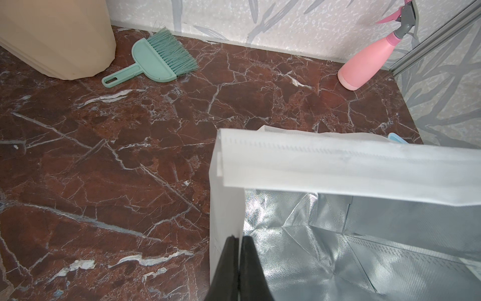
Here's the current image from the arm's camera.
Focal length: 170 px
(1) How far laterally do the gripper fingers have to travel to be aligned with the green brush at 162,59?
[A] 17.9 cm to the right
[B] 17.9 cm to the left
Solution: [B]
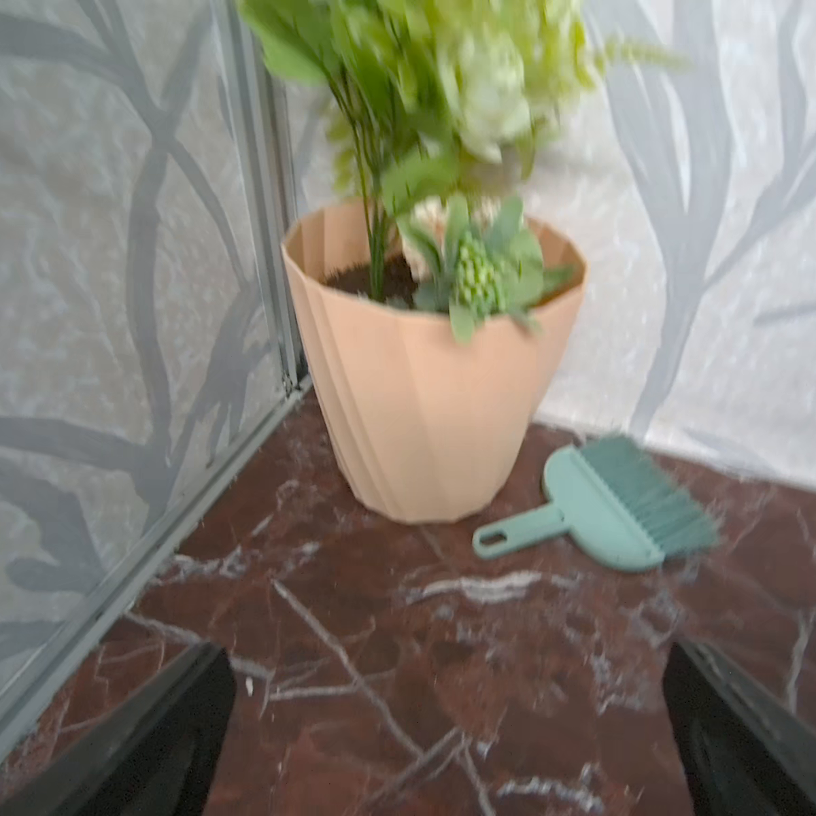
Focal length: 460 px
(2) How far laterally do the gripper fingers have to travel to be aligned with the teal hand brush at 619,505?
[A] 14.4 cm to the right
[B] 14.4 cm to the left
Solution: [A]
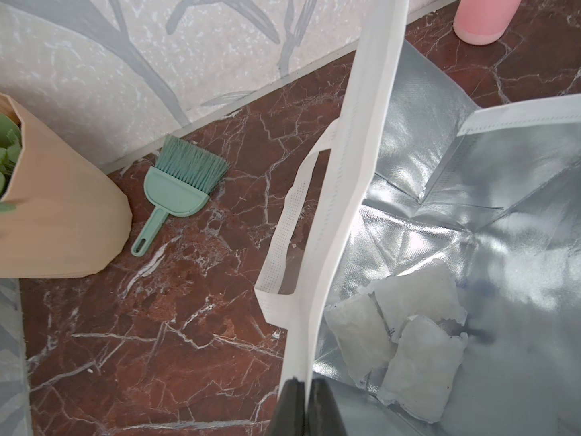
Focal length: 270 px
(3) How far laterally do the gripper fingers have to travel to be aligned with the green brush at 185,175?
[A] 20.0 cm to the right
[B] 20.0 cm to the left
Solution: [B]
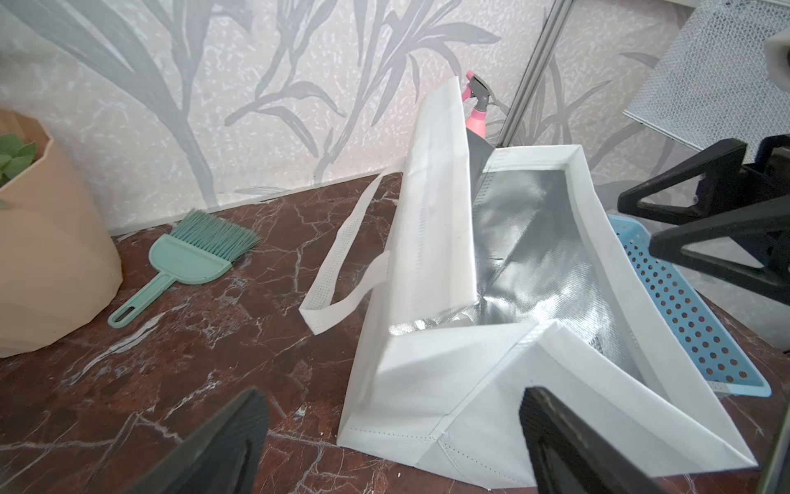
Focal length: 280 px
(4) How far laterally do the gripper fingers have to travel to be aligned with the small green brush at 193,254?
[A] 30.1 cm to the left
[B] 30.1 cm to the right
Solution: [A]
